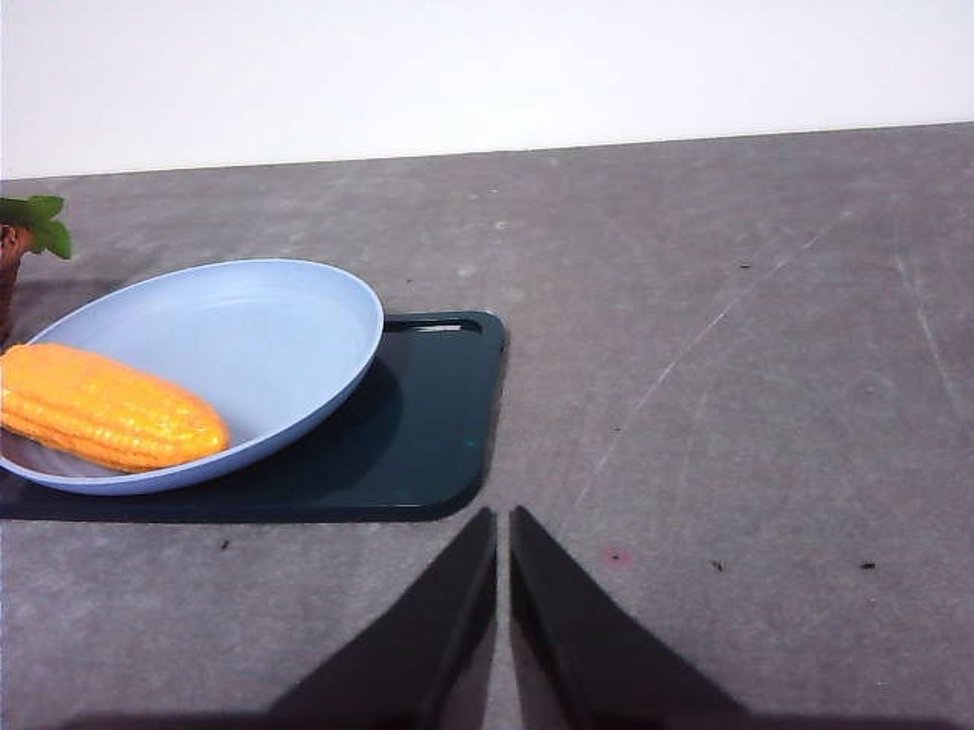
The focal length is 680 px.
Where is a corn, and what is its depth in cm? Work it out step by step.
Position in the image: (107, 408)
Edges: (93, 461), (127, 365)
Apparent size = sqrt((127 - 93)^2 + (461 - 365)^2) = 102 px
Physical size: about 4.6 cm
Depth = focal length * physical size / apparent size = 680 * 4.6 / 102 = 30.7 cm
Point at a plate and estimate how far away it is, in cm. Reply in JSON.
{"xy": [261, 326], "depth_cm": 41.9}
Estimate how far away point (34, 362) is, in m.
0.322
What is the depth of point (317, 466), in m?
0.319
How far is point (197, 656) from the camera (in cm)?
24.3
